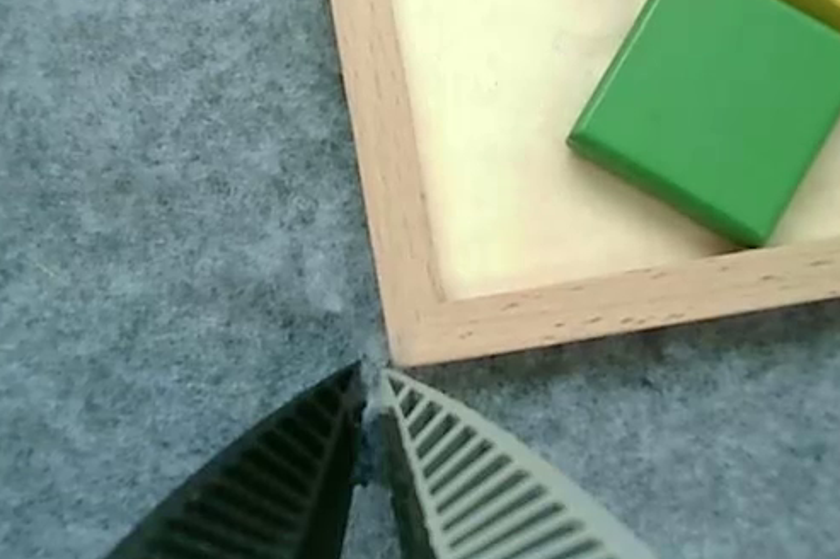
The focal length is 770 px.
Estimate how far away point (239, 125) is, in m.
0.14
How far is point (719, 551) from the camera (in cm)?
12.6
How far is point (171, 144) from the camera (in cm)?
13.6
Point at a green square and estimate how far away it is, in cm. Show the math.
Pixel: (716, 104)
Edge pixels: (624, 45), (816, 153)
Size in pixels = sqrt((816 - 624)^2 + (153 - 45)^2) = 220 px
Physical size: about 3.3 cm
Distance from the camera = focal length * physical size / size in pixels = 770 * 3.3 / 220 = 11.6 cm
